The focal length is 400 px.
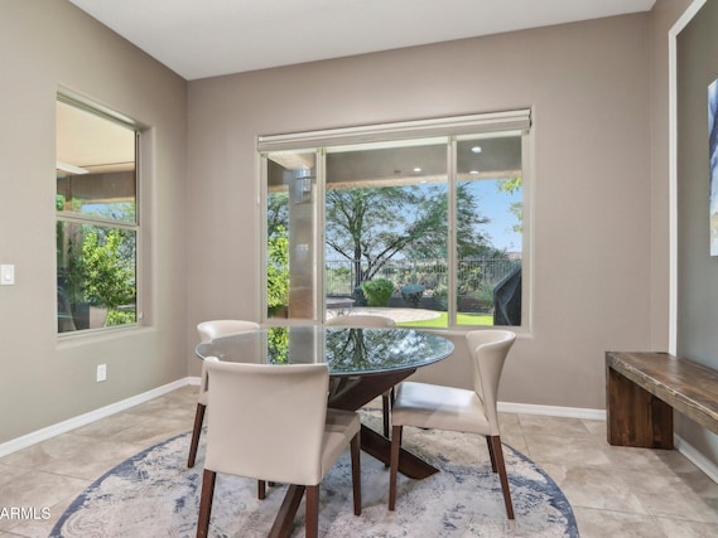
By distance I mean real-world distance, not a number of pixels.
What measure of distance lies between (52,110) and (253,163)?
1.48 m

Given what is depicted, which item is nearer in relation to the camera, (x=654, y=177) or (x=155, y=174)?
(x=654, y=177)

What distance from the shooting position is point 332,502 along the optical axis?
6.07ft

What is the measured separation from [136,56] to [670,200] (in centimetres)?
413

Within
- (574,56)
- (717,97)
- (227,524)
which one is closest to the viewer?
(227,524)

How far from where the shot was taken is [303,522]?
1707mm

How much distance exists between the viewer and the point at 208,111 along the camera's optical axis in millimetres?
3806

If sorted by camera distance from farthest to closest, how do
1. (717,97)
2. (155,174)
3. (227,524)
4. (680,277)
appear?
(155,174), (680,277), (717,97), (227,524)

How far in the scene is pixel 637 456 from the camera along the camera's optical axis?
230cm

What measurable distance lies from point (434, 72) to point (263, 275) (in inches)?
90.4

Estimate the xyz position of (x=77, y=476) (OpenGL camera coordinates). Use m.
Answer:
(-1.47, -1.09, -2.09)

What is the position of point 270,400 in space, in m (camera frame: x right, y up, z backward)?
(-0.29, -0.44, -1.33)

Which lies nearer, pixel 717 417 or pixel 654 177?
pixel 717 417

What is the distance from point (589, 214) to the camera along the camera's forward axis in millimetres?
2907

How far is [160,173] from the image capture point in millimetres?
3540

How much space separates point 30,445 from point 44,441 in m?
0.07

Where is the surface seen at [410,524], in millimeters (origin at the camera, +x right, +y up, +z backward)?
(220, -1089, -1688)

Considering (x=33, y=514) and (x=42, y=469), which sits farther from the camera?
(x=42, y=469)

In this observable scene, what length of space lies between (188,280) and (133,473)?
79.9 inches

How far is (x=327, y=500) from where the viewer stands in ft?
6.09

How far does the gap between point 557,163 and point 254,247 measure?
8.61 feet

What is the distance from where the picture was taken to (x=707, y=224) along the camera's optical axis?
215 centimetres

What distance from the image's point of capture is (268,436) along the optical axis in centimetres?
135
